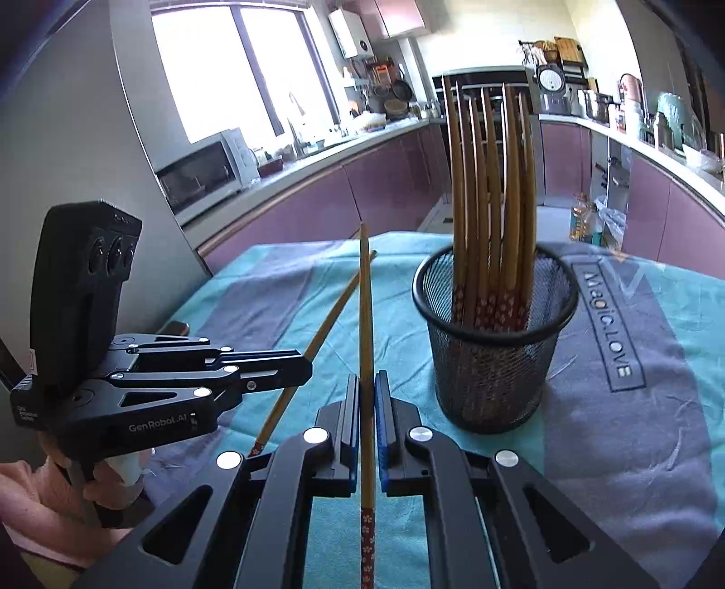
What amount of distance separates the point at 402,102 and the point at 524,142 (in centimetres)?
272.0

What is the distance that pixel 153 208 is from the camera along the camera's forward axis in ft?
1.336

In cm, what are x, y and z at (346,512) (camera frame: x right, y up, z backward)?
(-1.1, -12.6, -14.4)

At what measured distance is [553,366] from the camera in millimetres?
178

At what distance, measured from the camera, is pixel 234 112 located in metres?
1.168

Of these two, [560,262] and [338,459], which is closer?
[338,459]

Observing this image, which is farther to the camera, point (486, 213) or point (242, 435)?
point (242, 435)

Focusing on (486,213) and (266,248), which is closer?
(486,213)

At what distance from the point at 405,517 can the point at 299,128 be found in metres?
1.794

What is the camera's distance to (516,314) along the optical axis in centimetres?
14.5

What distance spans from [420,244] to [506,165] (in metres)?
0.209

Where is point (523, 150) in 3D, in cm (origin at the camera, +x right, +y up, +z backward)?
(9.9, 10.2, -13.1)

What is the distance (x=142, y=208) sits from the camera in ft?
1.265

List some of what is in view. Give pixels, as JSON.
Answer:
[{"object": "black mesh cup", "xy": [493, 362]}]

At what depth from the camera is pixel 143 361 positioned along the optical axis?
0.126 metres

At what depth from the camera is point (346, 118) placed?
1.872 metres

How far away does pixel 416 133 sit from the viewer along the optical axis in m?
1.695

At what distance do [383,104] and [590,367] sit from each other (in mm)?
2782
